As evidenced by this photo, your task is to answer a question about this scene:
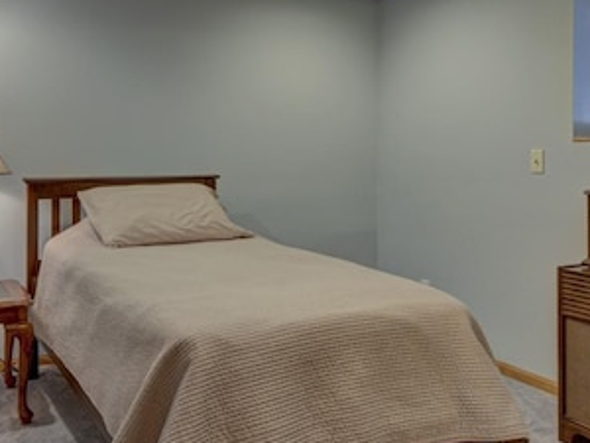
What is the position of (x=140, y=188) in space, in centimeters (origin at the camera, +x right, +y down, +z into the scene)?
(-79, -17, 339)

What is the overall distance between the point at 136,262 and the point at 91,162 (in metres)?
1.06

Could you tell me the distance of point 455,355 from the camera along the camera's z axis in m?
2.11

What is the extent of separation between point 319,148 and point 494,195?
1099mm

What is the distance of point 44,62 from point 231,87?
3.63 feet

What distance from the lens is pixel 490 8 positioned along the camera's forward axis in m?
3.65

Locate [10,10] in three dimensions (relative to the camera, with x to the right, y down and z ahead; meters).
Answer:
(-1.47, -1.08, 3.25)

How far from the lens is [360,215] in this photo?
450 cm

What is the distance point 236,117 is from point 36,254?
4.64 ft

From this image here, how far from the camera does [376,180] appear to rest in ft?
14.9

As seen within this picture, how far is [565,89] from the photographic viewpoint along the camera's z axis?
3.31 m

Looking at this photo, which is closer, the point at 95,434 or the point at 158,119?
the point at 95,434

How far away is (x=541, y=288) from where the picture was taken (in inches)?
139

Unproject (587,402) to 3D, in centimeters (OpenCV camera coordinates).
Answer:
(111, 68, 290)

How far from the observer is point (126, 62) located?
3.61 m

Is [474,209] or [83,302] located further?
[474,209]

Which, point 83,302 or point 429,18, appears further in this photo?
point 429,18

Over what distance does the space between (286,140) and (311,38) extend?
669 mm

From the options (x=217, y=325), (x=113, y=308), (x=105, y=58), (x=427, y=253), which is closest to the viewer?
(x=217, y=325)

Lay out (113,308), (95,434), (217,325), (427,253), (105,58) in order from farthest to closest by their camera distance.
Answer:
(427,253), (105,58), (95,434), (113,308), (217,325)

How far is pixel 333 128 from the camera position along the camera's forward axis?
4342 millimetres

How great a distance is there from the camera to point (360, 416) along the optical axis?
192cm

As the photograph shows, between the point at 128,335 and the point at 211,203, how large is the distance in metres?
1.51
